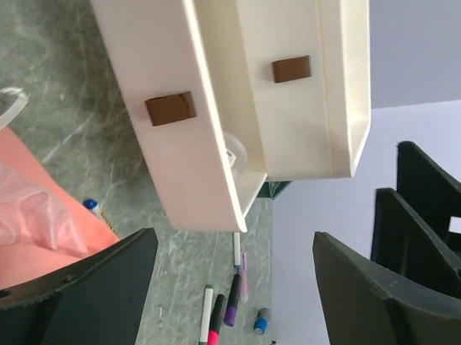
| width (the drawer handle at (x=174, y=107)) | 2.0 centimetres |
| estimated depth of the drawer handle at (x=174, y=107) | 25.7 centimetres |
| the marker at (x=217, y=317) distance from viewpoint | 59.1 centimetres |
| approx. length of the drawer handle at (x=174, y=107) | 3.5 centimetres |
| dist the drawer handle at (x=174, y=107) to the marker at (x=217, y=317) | 43.9 centimetres |
